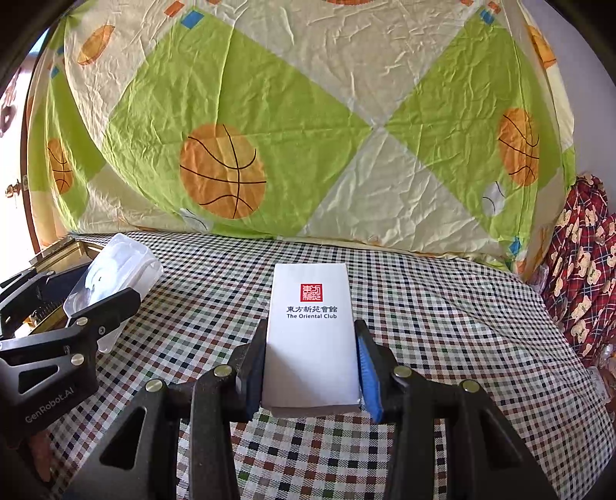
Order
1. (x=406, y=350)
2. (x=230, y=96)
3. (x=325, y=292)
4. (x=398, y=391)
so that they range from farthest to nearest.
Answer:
(x=230, y=96), (x=406, y=350), (x=325, y=292), (x=398, y=391)

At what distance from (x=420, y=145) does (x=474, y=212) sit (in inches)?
6.24

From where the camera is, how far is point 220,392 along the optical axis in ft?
0.216

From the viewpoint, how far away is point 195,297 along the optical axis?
25.8 cm

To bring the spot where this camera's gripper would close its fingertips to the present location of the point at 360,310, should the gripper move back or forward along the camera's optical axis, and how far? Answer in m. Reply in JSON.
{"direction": "forward", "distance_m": 0.135}

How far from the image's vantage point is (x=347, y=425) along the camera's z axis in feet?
0.465

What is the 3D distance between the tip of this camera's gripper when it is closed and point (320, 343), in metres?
0.031

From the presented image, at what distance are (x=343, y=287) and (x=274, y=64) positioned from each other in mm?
343

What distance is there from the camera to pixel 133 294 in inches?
4.41

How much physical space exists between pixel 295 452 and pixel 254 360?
96 millimetres

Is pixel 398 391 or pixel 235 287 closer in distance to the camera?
pixel 398 391

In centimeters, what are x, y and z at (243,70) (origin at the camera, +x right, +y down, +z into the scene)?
(-10.1, -29.2, 25.5)

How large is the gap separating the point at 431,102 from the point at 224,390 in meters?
0.416

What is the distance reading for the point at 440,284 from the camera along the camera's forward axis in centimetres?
31.3

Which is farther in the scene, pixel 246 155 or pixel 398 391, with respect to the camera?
pixel 246 155

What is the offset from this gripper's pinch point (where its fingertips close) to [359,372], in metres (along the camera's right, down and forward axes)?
(0.020, 0.009, -0.038)

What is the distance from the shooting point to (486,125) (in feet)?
0.883

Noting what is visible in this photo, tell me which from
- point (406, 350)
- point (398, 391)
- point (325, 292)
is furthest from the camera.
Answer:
point (406, 350)

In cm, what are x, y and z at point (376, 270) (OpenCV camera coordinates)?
(9.7, 0.8, 34.4)

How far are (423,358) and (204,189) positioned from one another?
0.383 metres

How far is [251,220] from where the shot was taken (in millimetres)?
373

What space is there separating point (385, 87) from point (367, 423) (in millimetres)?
405

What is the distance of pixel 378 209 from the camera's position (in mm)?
356

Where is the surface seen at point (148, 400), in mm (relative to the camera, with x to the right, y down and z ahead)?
(-53, 44, 54)

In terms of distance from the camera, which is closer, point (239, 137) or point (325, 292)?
point (325, 292)

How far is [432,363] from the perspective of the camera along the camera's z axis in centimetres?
19.3

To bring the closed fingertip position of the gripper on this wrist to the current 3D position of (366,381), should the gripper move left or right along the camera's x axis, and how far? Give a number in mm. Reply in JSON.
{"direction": "right", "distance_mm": 20}
